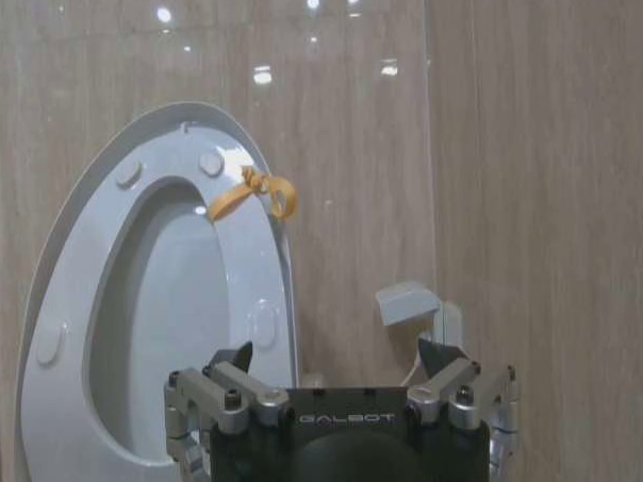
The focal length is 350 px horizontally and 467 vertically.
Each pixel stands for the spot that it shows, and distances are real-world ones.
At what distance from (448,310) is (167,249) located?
495 mm

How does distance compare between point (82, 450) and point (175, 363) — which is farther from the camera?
point (175, 363)

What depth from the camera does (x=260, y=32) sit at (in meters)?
0.83

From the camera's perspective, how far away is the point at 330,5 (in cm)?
82.7

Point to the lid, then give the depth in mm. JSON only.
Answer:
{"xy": [162, 304], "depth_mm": 525}

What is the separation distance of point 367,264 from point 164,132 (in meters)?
0.45

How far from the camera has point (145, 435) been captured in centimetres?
47.5

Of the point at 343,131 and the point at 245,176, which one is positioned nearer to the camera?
the point at 245,176

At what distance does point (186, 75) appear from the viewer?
2.709 feet

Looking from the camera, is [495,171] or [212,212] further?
[495,171]

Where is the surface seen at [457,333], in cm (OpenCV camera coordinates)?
(24.5, 12.6, 62.1)

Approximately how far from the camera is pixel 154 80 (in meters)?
0.83

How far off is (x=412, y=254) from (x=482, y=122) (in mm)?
254

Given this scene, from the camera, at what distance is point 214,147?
0.54m

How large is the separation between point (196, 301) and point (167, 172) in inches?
6.14

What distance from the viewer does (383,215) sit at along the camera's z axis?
78.3cm

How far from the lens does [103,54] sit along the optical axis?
0.84 meters

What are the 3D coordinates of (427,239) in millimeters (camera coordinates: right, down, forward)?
(237, -1, 775)
